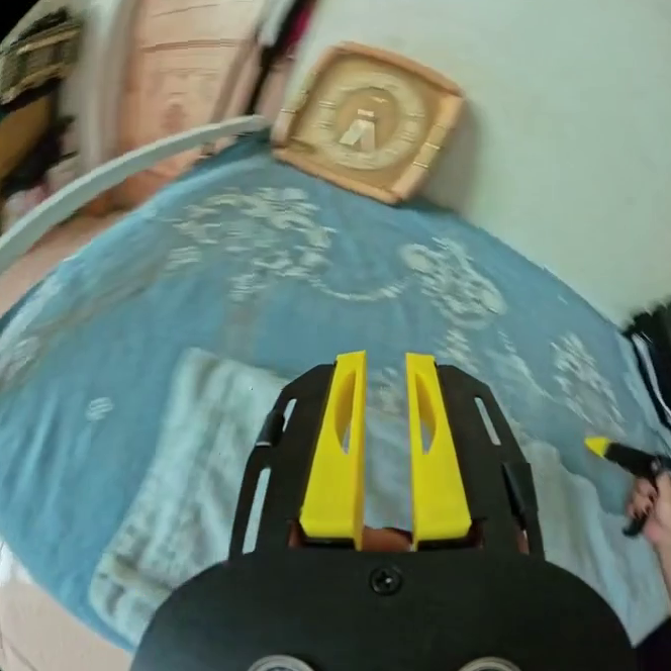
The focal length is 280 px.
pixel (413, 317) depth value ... 43 cm.
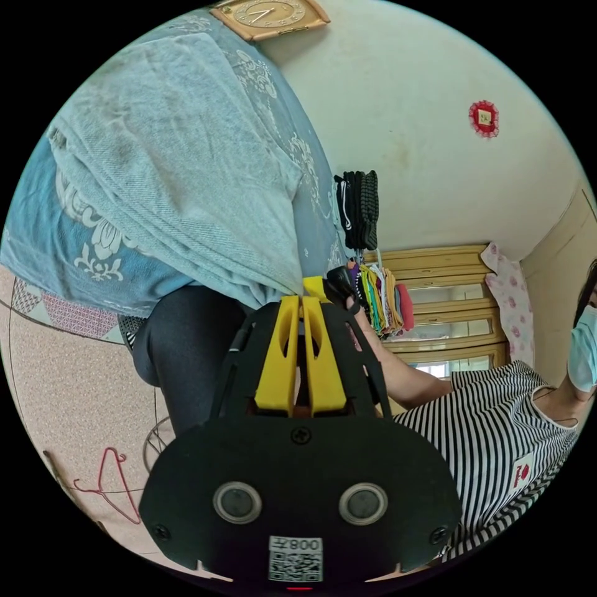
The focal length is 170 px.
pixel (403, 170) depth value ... 82 cm.
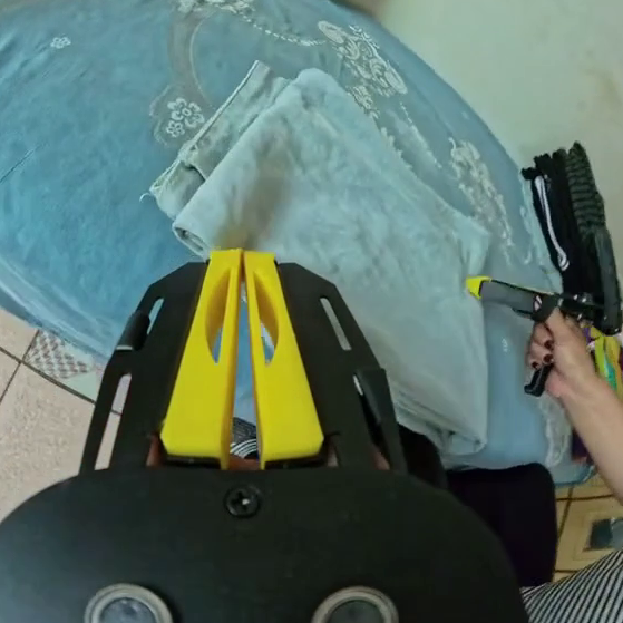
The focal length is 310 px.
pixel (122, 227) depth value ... 20 cm.
